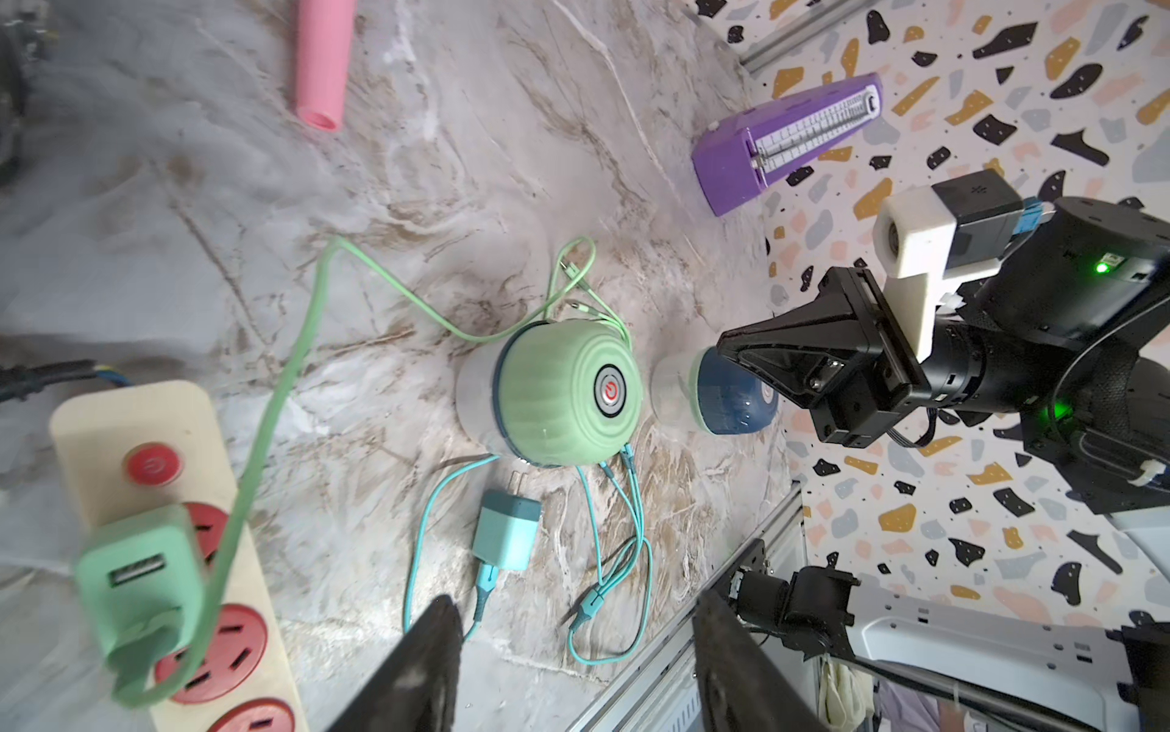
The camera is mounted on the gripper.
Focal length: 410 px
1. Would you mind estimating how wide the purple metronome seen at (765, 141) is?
8.2 centimetres
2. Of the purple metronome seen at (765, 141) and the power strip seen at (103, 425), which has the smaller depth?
The power strip
